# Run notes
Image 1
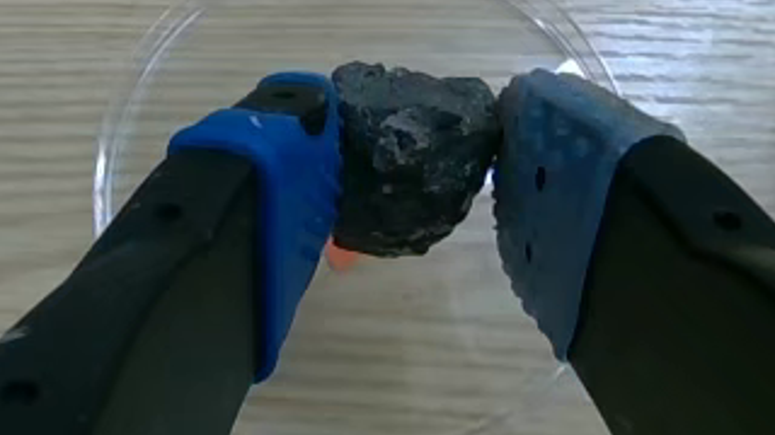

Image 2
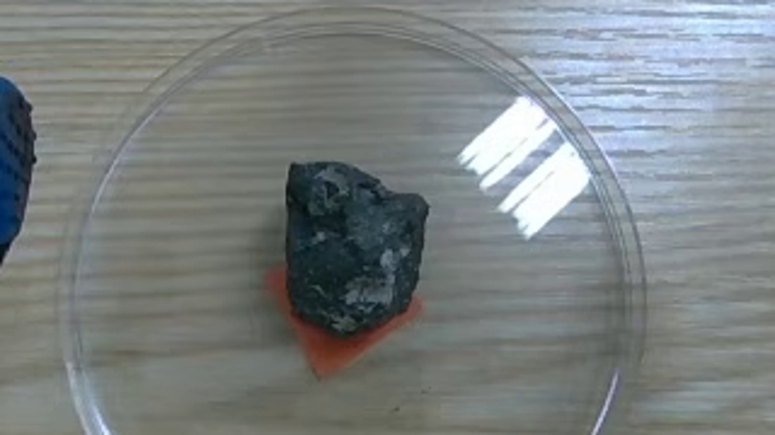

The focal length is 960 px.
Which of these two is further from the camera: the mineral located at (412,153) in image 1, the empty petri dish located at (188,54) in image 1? empty petri dish
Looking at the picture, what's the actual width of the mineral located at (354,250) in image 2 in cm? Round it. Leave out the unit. 2
